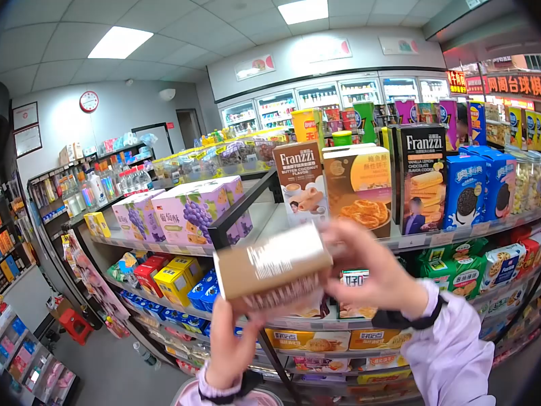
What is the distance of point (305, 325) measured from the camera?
401 mm

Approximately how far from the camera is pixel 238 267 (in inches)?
6.18

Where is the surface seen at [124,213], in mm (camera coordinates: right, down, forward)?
(-442, 34, 519)

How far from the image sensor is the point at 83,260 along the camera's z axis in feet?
1.963

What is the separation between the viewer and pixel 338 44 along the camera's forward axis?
90.91 inches

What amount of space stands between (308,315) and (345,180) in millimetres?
295

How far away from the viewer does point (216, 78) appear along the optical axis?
3095 millimetres

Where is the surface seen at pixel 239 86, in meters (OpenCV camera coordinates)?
(-0.501, -1.911, 3.017)

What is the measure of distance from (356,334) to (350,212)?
333 millimetres

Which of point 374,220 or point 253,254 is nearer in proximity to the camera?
point 253,254

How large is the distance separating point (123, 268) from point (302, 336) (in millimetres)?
664

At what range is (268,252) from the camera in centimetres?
15.9

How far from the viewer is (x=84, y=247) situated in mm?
649

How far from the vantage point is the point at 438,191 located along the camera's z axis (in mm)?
269

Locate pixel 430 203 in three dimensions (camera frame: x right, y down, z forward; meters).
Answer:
(0.275, 0.003, 0.280)

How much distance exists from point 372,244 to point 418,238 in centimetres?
21.2

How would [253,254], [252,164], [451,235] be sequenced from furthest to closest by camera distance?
[252,164] > [451,235] > [253,254]

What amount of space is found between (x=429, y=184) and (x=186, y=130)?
4.157 m

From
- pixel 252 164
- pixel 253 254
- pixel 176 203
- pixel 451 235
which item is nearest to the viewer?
pixel 253 254

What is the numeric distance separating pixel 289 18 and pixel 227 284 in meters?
2.934

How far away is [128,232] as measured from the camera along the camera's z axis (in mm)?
554

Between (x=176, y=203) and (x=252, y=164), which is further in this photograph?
(x=252, y=164)

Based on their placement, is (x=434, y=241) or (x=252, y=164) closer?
(x=434, y=241)
